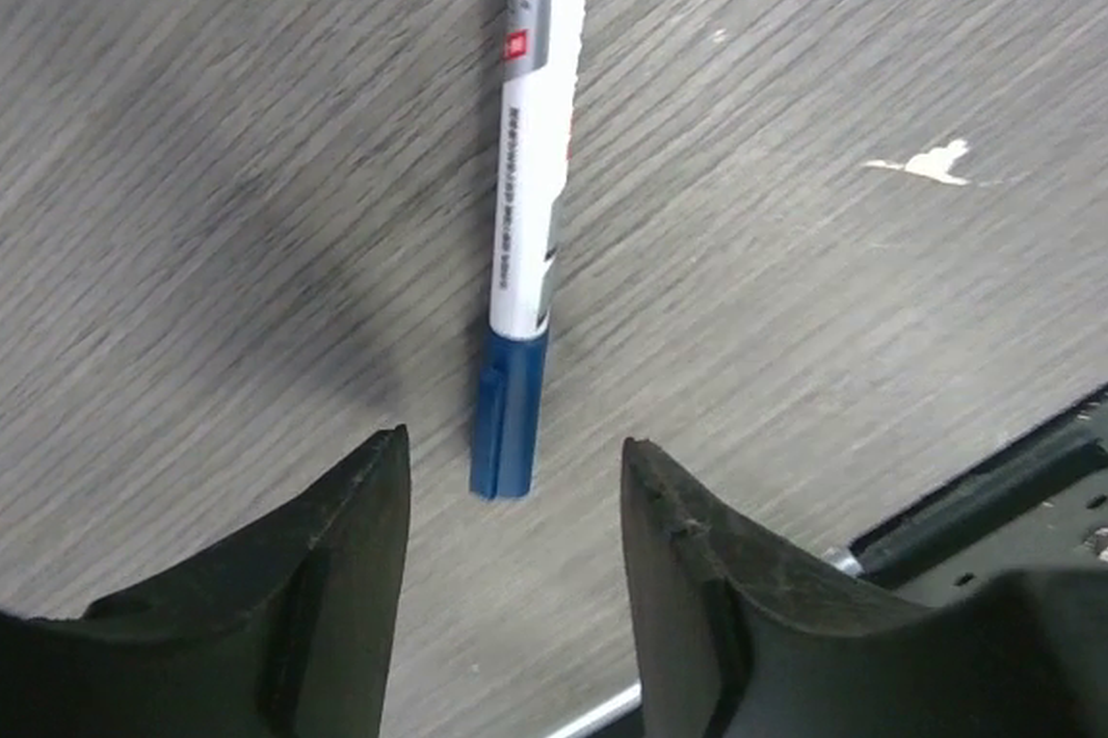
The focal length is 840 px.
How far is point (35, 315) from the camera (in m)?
0.13
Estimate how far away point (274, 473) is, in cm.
16.1
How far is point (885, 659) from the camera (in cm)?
4.4
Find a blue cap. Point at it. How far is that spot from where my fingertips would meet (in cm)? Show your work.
Where the fingertips would meet: at (511, 450), depth ≈ 14.9 cm
Blue cap: at (511, 374), depth ≈ 14.7 cm
Ahead = object depth - fingertip depth = 14.7 - 14.9 = -0.2 cm
Right of the fingertips ≈ 0.0 cm
Down from the fingertips ≈ -1.3 cm
Straight-line distance = √(ahead² + right² + down²) = √((-0.2)² + 0.0² + (-1.3)²) = 1.3 cm
